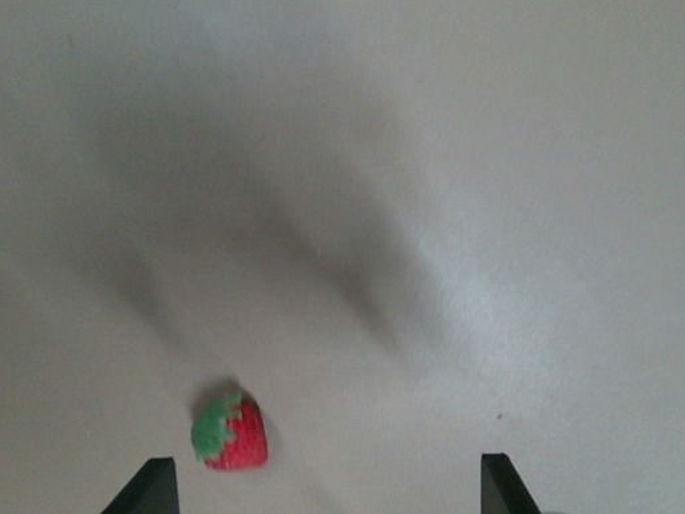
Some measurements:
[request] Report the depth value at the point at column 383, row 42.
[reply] 0.213 m.
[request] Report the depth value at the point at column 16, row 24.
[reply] 0.216 m.
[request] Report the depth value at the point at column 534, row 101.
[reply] 0.215 m.
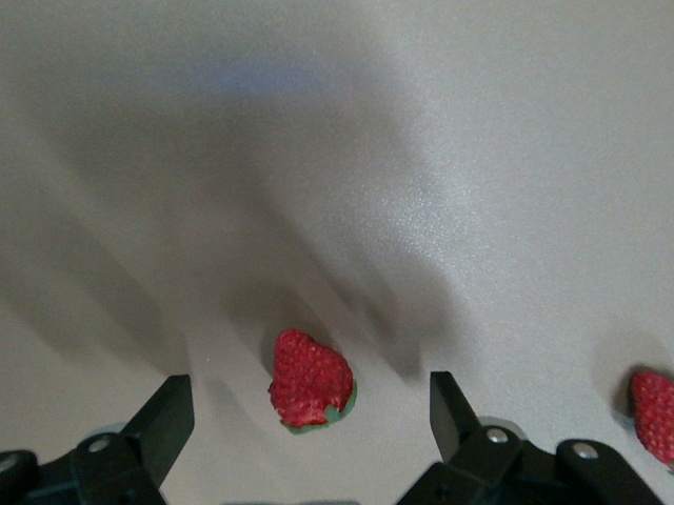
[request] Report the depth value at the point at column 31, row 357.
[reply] 0.155 m.
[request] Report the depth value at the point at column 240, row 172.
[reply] 0.141 m.
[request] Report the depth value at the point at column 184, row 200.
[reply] 0.143 m.
